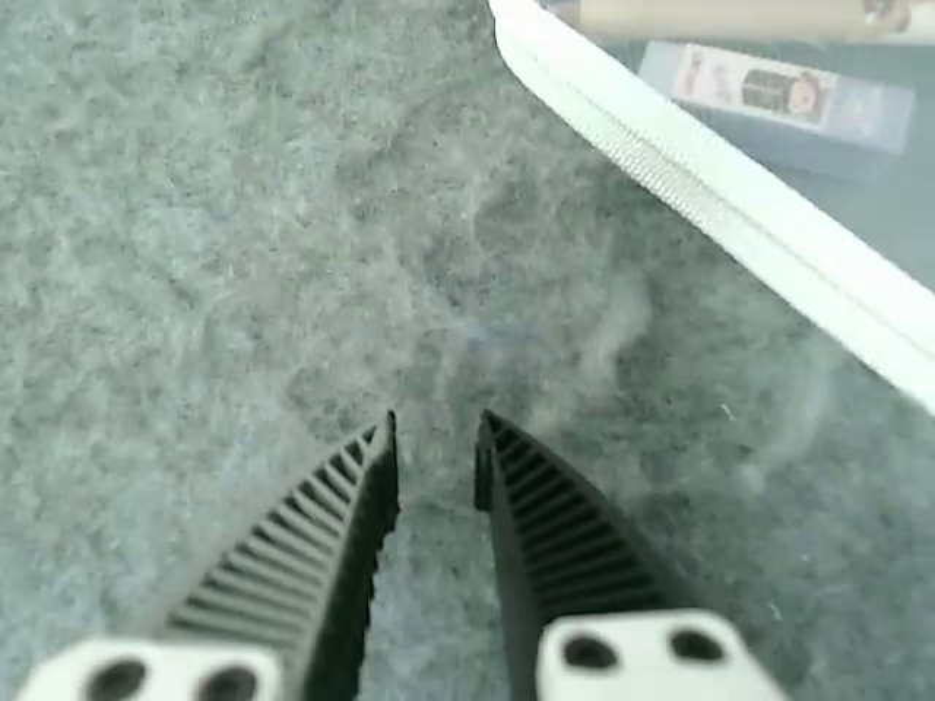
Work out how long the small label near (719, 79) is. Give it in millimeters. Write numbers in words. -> thirty-four millimetres
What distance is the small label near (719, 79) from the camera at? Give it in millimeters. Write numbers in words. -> one hundred fifty-three millimetres
